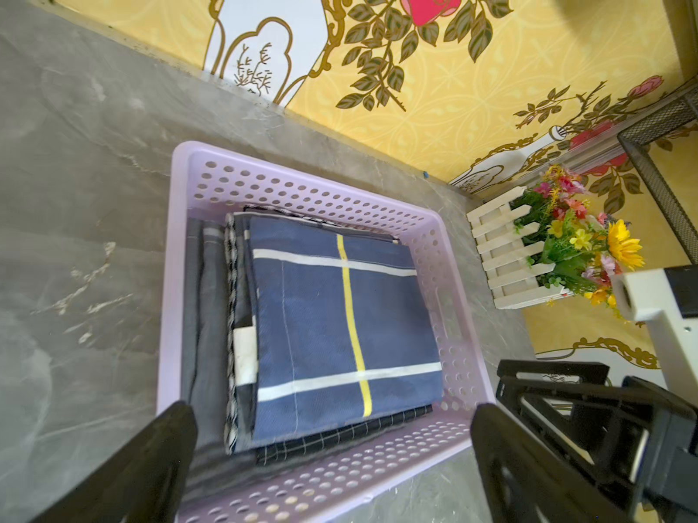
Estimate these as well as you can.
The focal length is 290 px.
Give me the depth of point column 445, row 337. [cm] About 40.3 centimeters.
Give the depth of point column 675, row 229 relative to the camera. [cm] About 49.3 centimeters.
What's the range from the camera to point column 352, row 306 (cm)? About 30.2 centimeters.
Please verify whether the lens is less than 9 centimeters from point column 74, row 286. No.
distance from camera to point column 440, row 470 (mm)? About 381 millimeters.
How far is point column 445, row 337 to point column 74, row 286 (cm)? About 39.5 centimeters.
